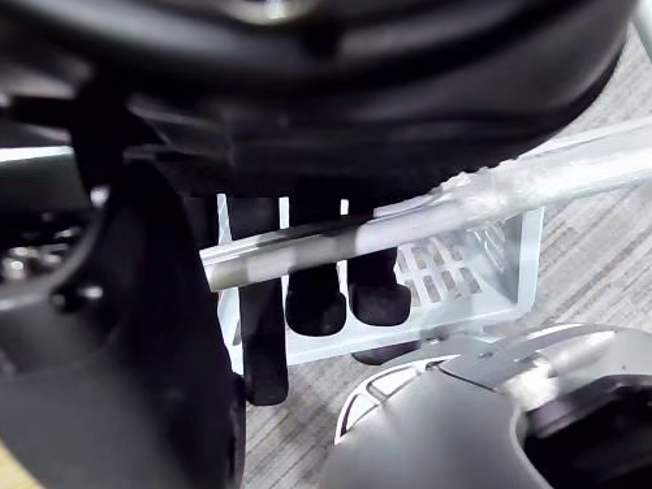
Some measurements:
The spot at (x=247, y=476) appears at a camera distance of 56.0 centimeters.
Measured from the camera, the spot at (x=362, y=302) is 13.0 centimeters away.
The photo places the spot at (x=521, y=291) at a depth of 29.8 centimeters.
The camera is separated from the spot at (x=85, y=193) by 4.4 centimeters.
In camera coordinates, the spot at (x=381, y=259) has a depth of 12.8 centimeters.
